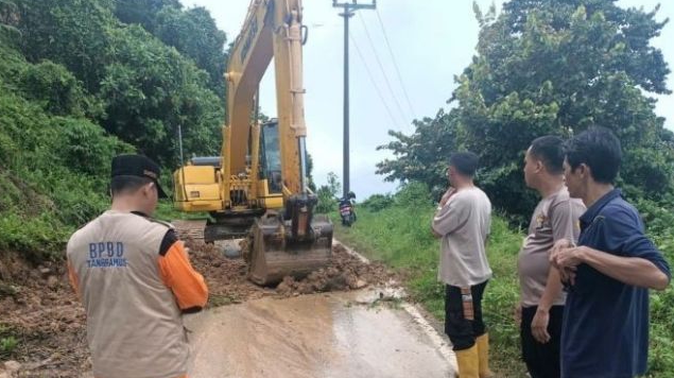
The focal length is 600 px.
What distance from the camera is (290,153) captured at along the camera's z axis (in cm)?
765

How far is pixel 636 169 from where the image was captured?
40.7 ft

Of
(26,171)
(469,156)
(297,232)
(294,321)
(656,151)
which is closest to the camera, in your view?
(469,156)

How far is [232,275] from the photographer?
8472 millimetres

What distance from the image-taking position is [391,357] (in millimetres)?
5316

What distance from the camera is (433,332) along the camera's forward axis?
595 centimetres

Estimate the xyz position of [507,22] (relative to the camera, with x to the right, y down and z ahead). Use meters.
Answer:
(4.37, -4.25, 15.25)

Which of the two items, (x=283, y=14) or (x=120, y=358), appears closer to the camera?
(x=120, y=358)

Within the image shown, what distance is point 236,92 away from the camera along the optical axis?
10134 mm

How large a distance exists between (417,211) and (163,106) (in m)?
10.3

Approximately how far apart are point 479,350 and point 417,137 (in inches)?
433

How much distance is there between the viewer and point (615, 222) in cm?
232

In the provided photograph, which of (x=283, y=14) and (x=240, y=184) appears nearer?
(x=283, y=14)

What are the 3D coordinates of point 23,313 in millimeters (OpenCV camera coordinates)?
(-3139, 1251, 5993)

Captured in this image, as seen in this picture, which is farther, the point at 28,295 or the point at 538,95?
the point at 538,95

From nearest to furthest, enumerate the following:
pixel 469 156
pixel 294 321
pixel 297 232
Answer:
pixel 469 156 → pixel 294 321 → pixel 297 232

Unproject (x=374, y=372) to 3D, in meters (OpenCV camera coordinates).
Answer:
(0.31, 1.52, 4.96)

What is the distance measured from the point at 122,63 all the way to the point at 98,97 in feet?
5.50

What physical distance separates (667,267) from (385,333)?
398 centimetres

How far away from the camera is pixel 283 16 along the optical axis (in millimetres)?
7764

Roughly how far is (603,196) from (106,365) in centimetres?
222

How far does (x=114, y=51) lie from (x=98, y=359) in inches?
678

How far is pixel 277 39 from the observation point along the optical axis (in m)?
7.88
